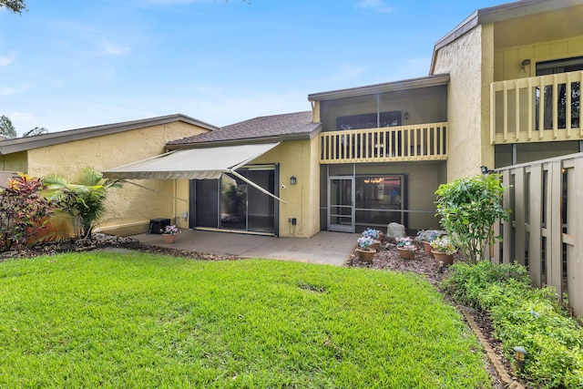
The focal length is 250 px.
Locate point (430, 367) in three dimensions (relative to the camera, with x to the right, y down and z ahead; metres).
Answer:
(1.88, 2.34, 3.35)

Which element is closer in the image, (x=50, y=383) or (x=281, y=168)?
(x=50, y=383)

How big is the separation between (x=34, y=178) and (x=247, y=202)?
8.57 meters

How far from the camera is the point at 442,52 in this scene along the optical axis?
12469 mm

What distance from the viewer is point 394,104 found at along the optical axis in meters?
14.1

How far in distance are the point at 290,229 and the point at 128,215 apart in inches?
339

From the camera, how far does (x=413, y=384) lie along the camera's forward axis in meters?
3.06

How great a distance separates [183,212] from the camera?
1518 centimetres

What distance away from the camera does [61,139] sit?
34.8 ft

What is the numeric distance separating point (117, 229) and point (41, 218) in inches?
128

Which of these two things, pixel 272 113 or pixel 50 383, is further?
pixel 272 113

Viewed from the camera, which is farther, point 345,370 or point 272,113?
point 272,113

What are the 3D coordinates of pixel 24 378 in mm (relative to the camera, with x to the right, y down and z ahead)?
(-3391, 2334, 3146)

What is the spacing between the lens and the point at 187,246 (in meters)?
10.7

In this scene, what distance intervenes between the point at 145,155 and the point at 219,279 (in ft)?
35.9

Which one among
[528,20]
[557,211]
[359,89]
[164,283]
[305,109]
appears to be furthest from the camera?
[305,109]

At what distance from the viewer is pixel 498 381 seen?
3.21 metres

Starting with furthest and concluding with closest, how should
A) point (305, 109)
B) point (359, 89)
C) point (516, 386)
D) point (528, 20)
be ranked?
point (305, 109) > point (359, 89) > point (528, 20) > point (516, 386)

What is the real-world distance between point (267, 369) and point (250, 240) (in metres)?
8.73

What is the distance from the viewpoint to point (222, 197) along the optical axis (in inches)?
561

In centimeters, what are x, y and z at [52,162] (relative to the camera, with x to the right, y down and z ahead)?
(-1015, -135, 1053)

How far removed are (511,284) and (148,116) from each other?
16973mm

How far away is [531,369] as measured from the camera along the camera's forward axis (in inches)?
124
